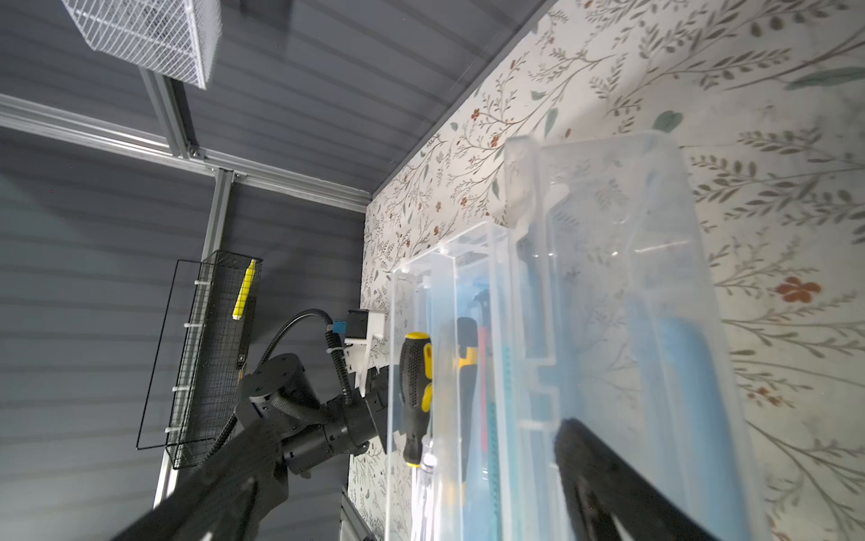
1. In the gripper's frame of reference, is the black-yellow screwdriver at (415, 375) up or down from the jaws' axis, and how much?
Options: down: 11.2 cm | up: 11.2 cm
down: 11.2 cm
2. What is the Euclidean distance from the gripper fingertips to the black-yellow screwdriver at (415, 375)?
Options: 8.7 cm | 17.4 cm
17.4 cm
